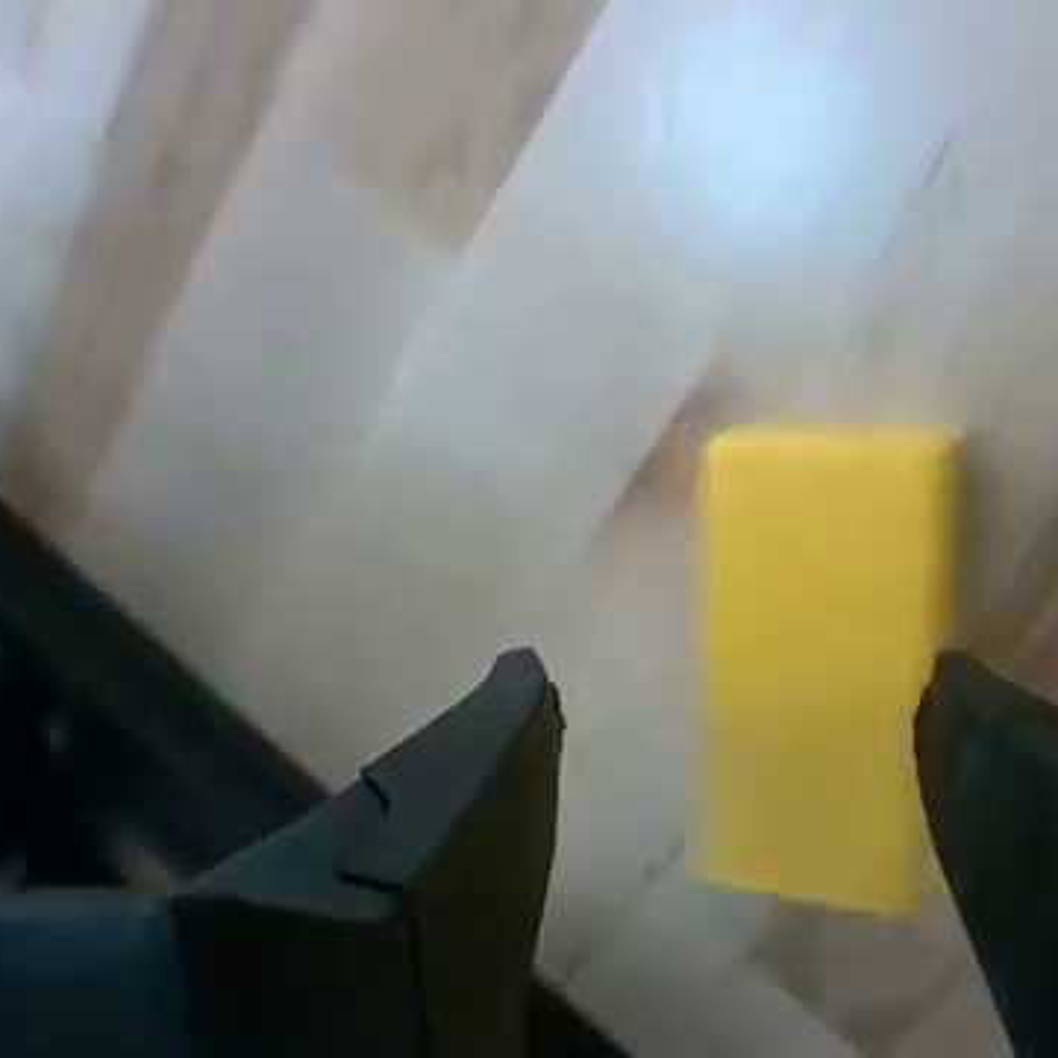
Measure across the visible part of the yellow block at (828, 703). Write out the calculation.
Real span ≈ 6.6 cm
Edge pixels: (825, 899), (833, 429)
Apparent span = √((833 − 825)² + (899 − 429)²) = 470 px
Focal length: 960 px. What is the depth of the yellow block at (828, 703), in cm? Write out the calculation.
Distance from the camera = focal length × real span ÷ apparent span = 960 × 6.6 ÷ 470 = 13.5 cm
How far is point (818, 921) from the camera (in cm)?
15.9
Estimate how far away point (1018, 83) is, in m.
0.121
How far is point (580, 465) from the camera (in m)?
0.155
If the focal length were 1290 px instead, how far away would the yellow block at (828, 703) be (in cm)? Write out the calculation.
Distance from the camera = focal length × real span ÷ apparent span = 1290 × 6.6 ÷ 470 = 18.1 cm
